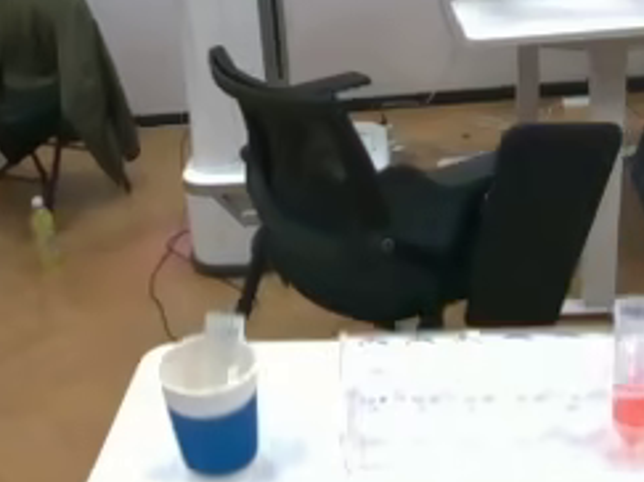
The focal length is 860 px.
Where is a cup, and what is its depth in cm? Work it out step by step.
Pixel: (208, 369)
Opposite edges: (208, 337), (208, 475)
Apparent size = 475 − 337 = 138 px
Physical size ≈ 10.2 cm
Depth = focal length × physical size ÷ apparent size = 860 × 10.2 ÷ 138 = 63.6 cm
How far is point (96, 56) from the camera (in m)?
2.821
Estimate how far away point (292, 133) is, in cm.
144.1
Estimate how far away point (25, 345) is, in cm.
220.2
